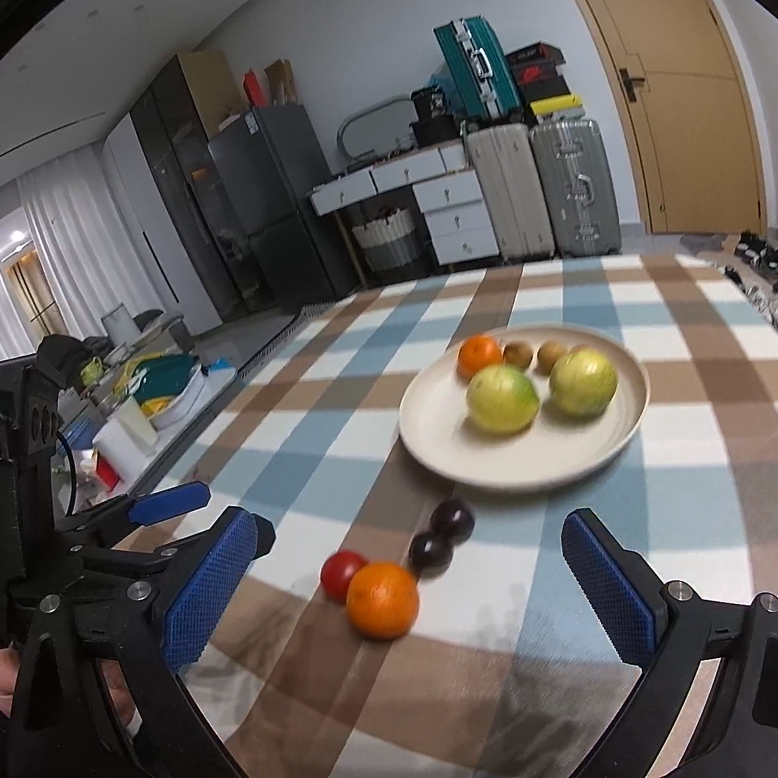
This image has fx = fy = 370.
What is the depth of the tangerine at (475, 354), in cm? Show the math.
Actual size ≈ 4.3 cm
Endpoints: (456, 365), (499, 343)
Size in the image = √((499 - 456)² + (365 - 343)²) = 48 px
Depth = focal length · actual size / size in the image = 370 · 4.3 / 48 = 33.1 cm
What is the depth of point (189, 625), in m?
0.062
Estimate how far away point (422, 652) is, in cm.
16.4
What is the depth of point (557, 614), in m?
0.157
